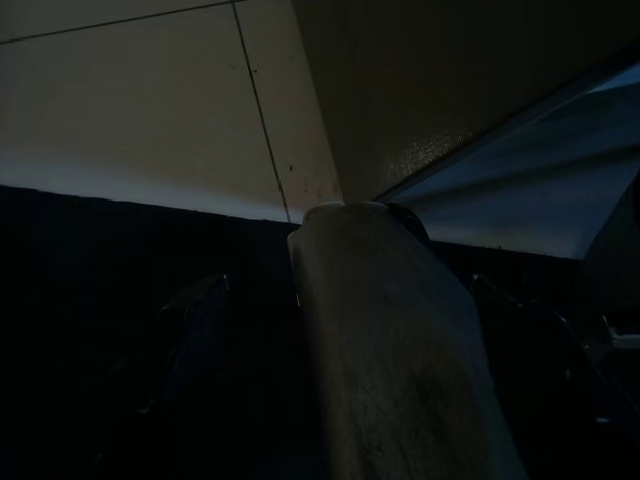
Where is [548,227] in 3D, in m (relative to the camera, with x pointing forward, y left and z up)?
(0.582, -0.328, 0.018)

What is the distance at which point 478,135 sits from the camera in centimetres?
21.9

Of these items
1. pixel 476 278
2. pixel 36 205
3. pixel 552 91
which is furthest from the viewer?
pixel 36 205

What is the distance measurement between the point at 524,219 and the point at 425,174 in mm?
347

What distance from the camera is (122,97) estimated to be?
51.4 cm

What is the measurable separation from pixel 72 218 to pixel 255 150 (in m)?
0.24

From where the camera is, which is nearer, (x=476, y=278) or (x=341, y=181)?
(x=476, y=278)

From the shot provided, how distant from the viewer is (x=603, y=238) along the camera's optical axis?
0.59m

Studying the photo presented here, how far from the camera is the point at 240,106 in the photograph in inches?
21.16

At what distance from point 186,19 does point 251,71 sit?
0.358 feet

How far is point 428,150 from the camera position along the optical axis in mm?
281

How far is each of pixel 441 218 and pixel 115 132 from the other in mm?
438

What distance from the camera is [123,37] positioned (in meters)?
0.52

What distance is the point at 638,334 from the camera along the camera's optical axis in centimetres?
59.7

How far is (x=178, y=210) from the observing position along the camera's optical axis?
1.676 ft

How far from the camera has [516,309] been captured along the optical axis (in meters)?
0.09

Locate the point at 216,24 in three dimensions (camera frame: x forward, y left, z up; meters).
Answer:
(0.542, 0.139, 0.289)

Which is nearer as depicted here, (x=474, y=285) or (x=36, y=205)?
(x=474, y=285)

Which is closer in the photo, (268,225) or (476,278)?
(476,278)

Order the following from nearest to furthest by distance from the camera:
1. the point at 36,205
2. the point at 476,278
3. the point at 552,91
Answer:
the point at 476,278 → the point at 552,91 → the point at 36,205

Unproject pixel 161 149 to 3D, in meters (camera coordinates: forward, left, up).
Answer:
(0.516, 0.202, 0.115)

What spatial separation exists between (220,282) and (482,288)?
66 millimetres

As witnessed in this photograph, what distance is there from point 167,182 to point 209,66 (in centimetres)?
16.6
